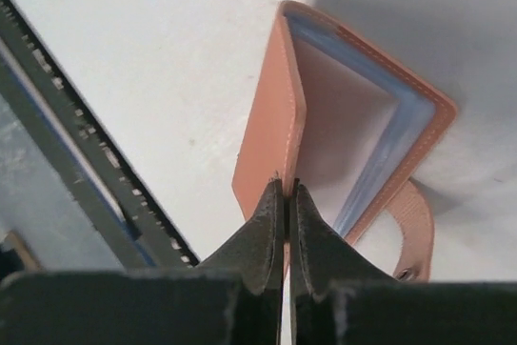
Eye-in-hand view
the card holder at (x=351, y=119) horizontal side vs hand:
right
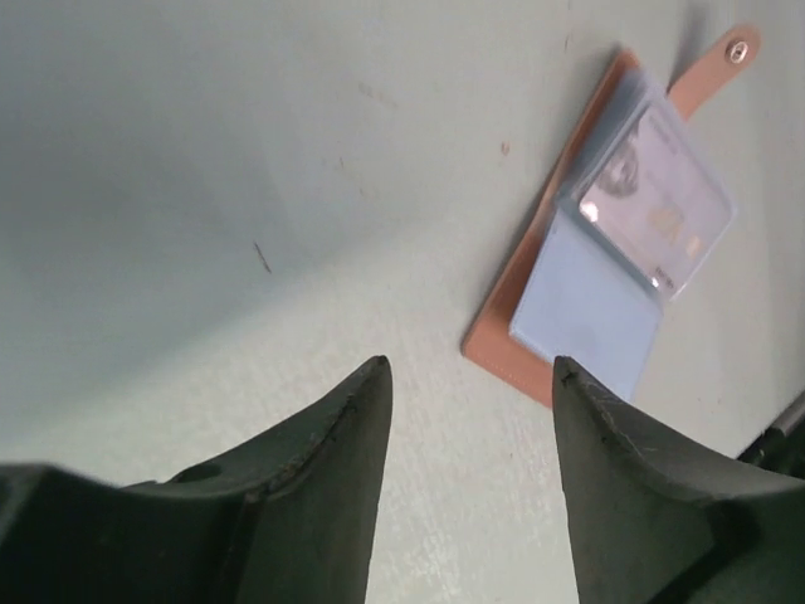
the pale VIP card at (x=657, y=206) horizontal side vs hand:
right
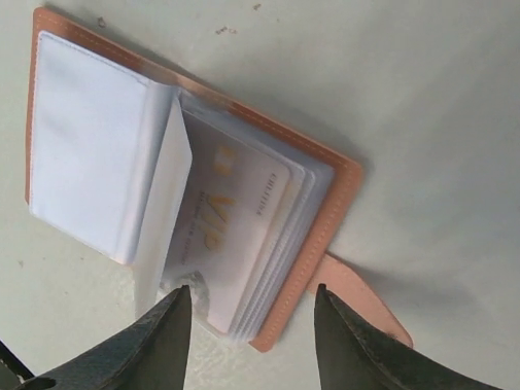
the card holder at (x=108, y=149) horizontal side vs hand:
left
